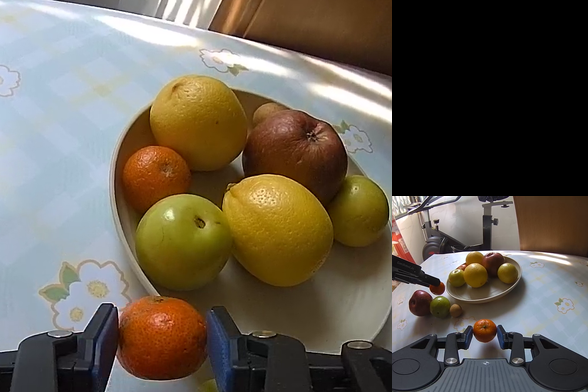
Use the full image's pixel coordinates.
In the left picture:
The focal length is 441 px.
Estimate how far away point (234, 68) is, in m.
0.368
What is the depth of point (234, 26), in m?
0.446
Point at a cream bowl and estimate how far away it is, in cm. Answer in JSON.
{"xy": [338, 306], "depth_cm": 25.6}
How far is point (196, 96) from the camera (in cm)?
23.6
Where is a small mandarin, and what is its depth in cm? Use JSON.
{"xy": [162, 337], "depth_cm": 14.5}
